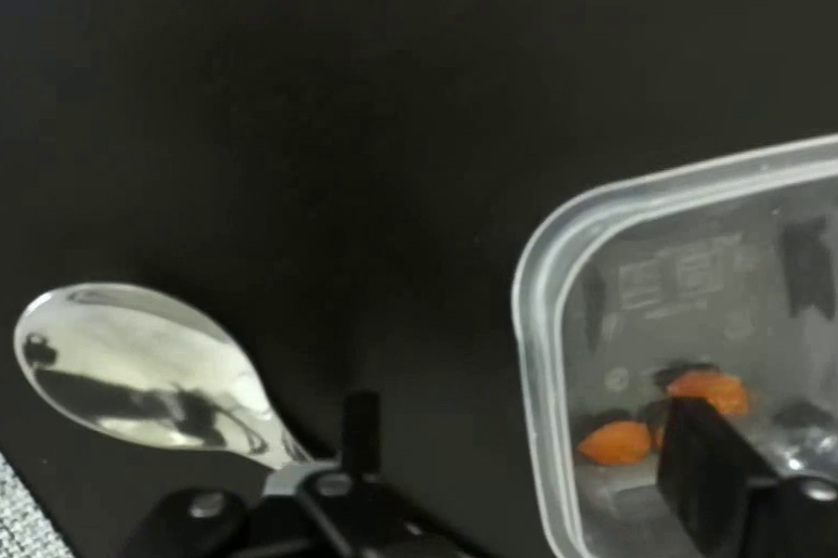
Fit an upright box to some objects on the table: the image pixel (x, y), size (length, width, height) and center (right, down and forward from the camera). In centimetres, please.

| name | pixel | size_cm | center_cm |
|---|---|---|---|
| silver metal spoon | [143, 366] | [6.1, 3.2, 1.9] | [-5.1, 2.0, 16.5] |

